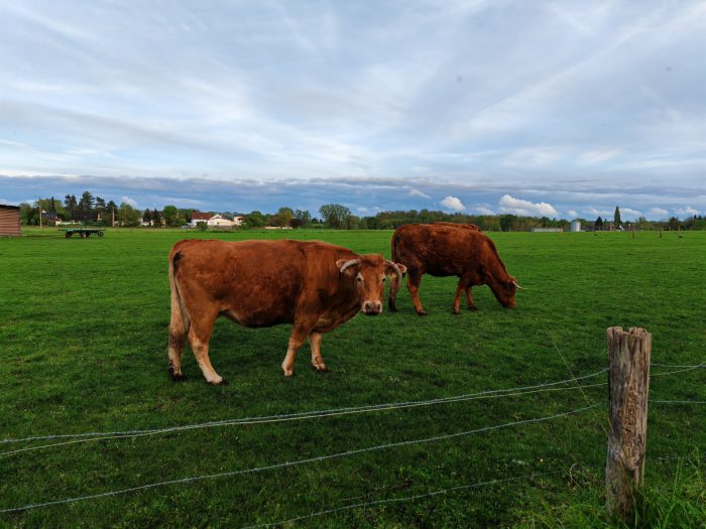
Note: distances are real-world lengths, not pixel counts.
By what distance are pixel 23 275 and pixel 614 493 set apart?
21.8 m

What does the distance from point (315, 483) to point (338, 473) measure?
28cm

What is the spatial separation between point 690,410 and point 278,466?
17.7ft

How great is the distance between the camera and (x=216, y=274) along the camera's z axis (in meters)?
6.22

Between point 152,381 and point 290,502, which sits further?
point 152,381

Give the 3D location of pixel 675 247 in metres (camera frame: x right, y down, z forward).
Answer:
(28.51, -1.52, 36.22)

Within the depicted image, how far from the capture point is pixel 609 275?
61.4 feet

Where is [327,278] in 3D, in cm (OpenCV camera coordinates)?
(-42, 23, 675)

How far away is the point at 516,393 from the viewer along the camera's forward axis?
5844 millimetres

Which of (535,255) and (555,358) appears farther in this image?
(535,255)

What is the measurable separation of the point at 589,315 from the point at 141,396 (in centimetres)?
1070

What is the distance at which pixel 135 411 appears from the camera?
215 inches

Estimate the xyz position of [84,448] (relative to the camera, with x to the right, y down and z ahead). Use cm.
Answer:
(-298, 205, 454)

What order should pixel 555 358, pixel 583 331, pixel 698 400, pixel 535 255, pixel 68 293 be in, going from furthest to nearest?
pixel 535 255, pixel 68 293, pixel 583 331, pixel 555 358, pixel 698 400

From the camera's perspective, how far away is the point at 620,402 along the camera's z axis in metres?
2.99

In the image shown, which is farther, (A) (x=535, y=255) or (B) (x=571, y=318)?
(A) (x=535, y=255)

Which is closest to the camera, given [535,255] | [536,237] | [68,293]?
[68,293]

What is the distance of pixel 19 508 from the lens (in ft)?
11.4

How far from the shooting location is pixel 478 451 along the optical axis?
449cm

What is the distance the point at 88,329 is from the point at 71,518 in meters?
7.08

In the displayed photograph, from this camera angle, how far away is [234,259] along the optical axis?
640 cm

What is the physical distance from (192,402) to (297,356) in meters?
2.40

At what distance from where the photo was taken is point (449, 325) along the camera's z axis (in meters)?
10.0
